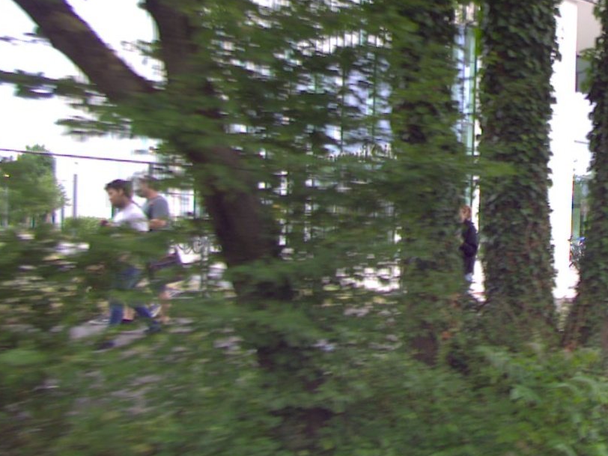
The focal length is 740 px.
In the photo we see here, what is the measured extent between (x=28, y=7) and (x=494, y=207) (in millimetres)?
3391

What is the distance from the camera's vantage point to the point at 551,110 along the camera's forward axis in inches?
208

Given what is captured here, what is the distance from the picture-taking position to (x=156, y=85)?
2999mm

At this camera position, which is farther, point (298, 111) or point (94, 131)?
point (298, 111)

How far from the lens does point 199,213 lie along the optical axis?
3384 millimetres

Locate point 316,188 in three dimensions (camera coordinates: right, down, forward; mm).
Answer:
(67, -173, 3426)

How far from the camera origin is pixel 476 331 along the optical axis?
4.83 m

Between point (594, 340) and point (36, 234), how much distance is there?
2930 millimetres

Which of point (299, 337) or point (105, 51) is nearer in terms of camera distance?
point (105, 51)

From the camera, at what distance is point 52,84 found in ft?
9.83

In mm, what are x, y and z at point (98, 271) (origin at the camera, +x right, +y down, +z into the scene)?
(-874, 188, 3526)

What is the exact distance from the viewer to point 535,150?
512 cm

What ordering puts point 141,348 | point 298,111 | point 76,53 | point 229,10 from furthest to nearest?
point 298,111 > point 141,348 > point 76,53 > point 229,10

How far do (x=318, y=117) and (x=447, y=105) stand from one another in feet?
5.35

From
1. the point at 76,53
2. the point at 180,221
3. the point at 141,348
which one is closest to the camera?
the point at 76,53

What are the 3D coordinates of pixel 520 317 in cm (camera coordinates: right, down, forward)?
(136, 54, 451)

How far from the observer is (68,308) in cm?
325

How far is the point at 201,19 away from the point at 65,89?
0.67m

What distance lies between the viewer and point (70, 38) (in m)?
2.80

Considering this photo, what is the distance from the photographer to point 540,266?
501cm

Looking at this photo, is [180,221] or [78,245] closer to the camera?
[78,245]

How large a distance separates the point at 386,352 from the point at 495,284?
2.99 feet

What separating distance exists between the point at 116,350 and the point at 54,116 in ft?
4.19
